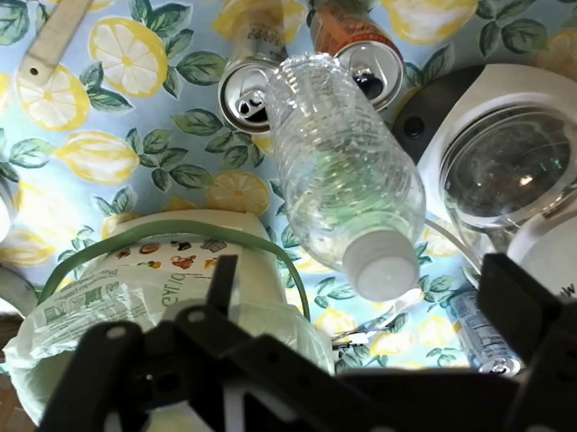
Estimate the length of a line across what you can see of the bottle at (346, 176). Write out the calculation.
Physical span ~ 6.2 cm
Opposite edges: (283, 189), (414, 164)
Span in the image = sqrt((414 - 283)**2 + (189 - 164)**2) = 133 px
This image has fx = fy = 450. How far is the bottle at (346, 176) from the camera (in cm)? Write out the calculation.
Distance = focal length * physical span / span in the image = 450 * 6.2 / 133 = 21.0 cm
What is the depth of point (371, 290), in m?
0.17
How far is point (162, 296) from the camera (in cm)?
37.5
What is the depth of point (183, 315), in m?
0.11
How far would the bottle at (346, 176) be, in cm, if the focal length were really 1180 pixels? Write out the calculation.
Distance = focal length * physical span / span in the image = 1180 * 6.2 / 133 = 55.0 cm
